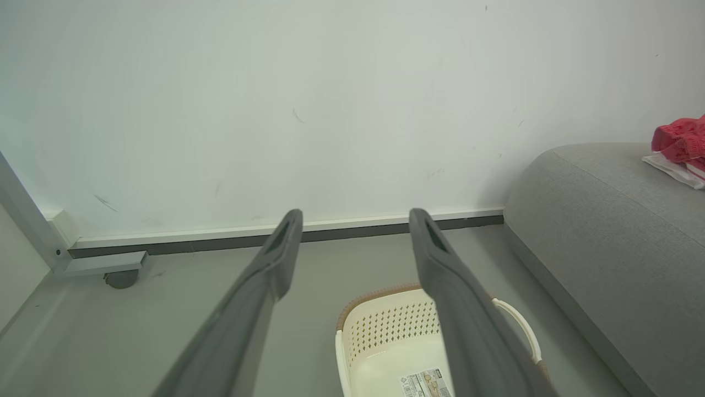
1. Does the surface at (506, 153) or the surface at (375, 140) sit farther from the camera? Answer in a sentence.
Comparing the surface at (375, 140) and the surface at (506, 153), the more distant object is the surface at (506, 153).
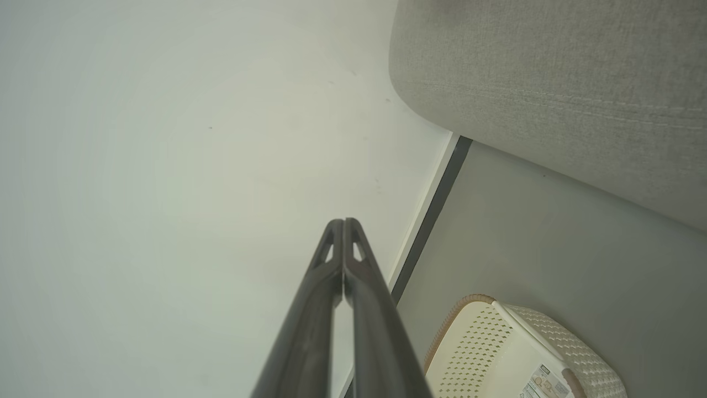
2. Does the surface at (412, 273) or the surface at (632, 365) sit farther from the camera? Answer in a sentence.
Comparing the surface at (632, 365) and the surface at (412, 273), the more distant object is the surface at (412, 273).
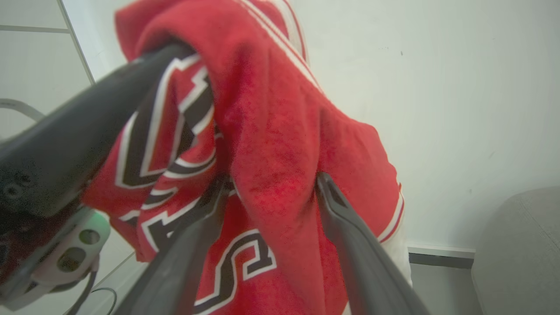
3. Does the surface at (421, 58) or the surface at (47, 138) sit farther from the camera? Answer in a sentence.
Comparing the surface at (47, 138) and the surface at (421, 58), the more distant object is the surface at (421, 58).
